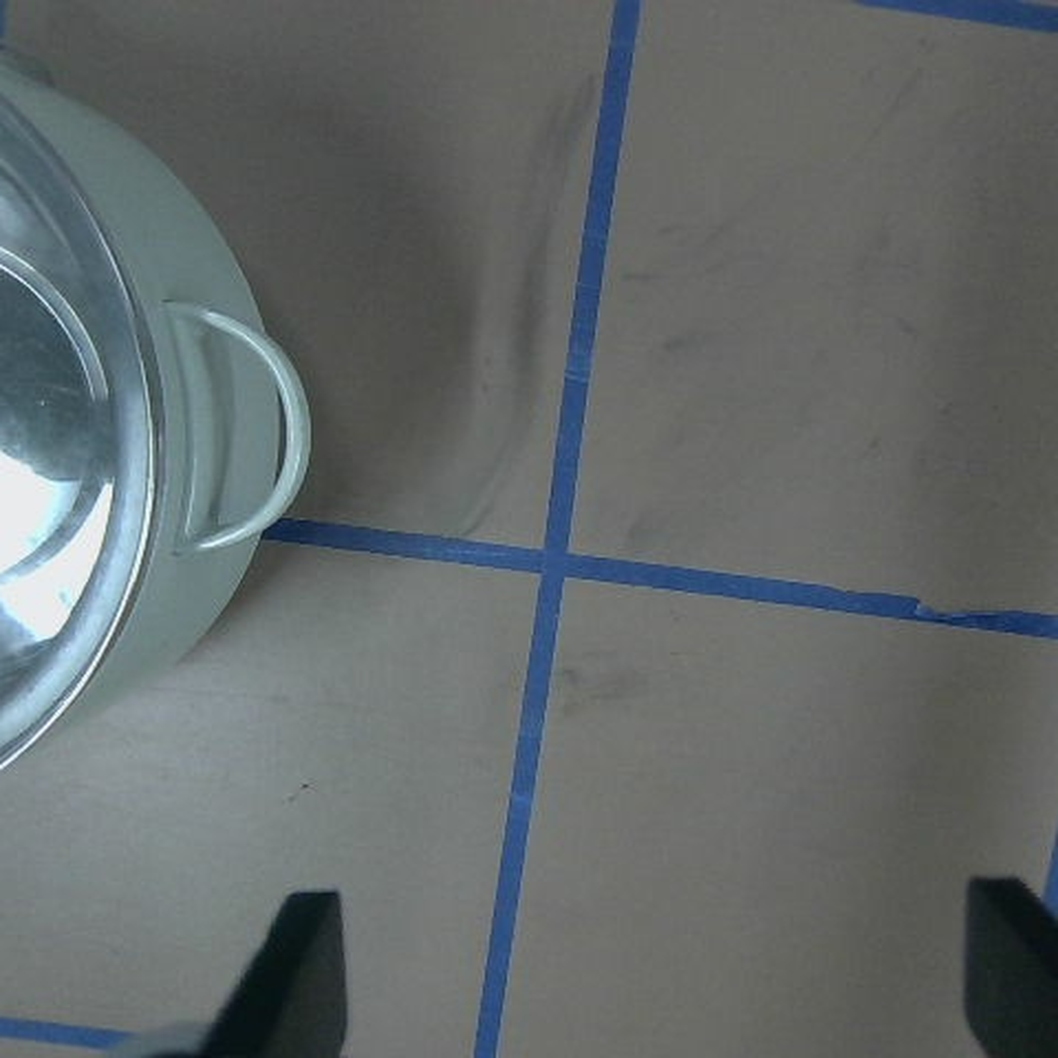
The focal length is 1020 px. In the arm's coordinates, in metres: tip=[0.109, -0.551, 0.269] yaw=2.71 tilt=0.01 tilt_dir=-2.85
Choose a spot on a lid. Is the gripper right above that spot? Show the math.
Lid: pixel (3, 386)
Spot straight below the gripper: (593, 614)
Gap right in the picture ≈ -0.209 m
Gap up in the picture ≈ 0.095 m
Picture right, in the arm's axes = (cos(yaw), sin(yaw)) = (cos(2.71), sin(2.71)) = (-0.908, 0.418)
Picture up, in the arm's axes = (-sin(yaw), cos(yaw)) = (-0.418, -0.908)
Move = gap right * picture right + gap up * picture up = -0.209 * (-0.908, 0.418) + 0.095 * (-0.418, -0.908) = (0.150, -0.174) m
Goal = tip + move = (0.109, -0.551) + (0.150, -0.174) = (0.259, -0.725) m
Distance to move = sqrt(0.150^2 + (-0.174)^2) = 0.230 m
Lined up (within 0.02 m)? 0.230 >= 0.02, so no
